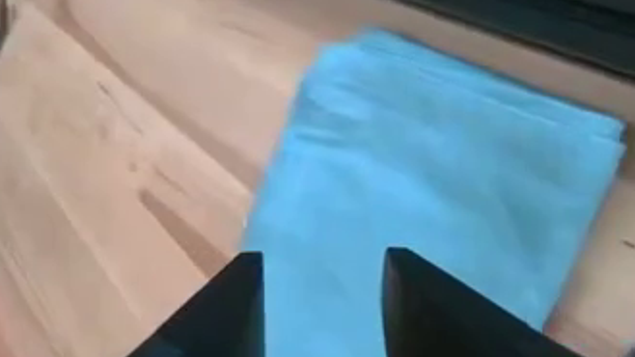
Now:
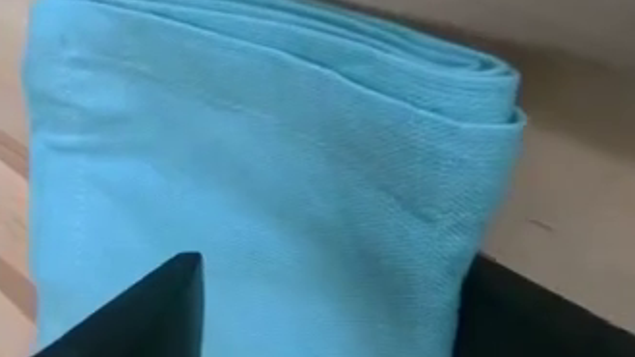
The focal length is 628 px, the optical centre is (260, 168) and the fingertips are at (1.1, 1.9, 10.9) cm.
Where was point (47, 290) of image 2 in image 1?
[256, 234]
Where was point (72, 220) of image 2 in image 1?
[297, 187]
